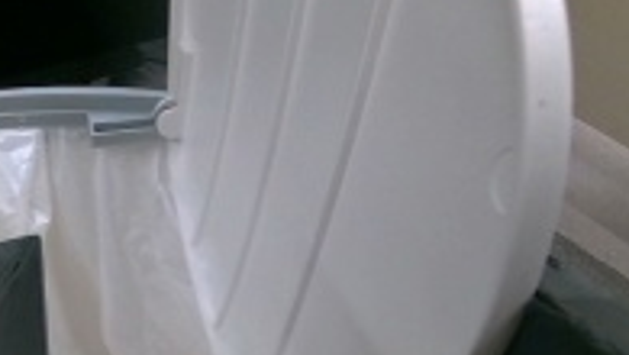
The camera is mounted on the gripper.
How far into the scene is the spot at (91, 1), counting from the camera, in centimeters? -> That's 156.6 centimeters.
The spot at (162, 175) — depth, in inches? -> Roughly 10.0 inches from the viewpoint.
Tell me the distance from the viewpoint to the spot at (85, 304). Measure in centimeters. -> Around 26.0 centimeters.
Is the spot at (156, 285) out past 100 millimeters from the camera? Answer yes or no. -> Yes
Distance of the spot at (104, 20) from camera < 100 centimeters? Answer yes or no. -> No
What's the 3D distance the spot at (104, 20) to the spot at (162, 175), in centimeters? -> The distance is about 148.3 centimeters.
